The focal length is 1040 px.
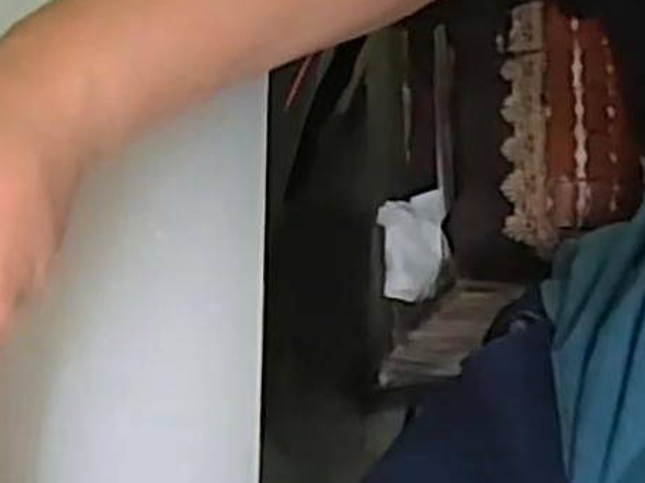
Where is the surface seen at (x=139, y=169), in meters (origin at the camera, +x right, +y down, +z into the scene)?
(-0.067, -0.026, 0.370)

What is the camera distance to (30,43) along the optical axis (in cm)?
29.5

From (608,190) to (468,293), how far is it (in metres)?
0.15

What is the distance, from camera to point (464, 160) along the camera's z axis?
67.6 cm

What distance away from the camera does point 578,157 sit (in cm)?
65.6

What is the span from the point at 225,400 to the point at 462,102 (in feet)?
1.27

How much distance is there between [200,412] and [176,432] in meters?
0.01

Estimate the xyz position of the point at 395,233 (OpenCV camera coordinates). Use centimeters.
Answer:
(5.6, -0.6, 85.7)

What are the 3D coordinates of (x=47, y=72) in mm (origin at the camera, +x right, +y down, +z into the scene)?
(-79, -49, 292)

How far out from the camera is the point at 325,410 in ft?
3.60

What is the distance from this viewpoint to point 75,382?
0.35 m

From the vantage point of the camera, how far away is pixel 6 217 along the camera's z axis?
274 mm

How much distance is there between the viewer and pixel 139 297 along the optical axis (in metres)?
0.36

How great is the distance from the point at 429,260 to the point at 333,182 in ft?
0.95

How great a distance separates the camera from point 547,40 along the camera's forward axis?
27.39 inches

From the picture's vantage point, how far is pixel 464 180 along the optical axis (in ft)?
2.20
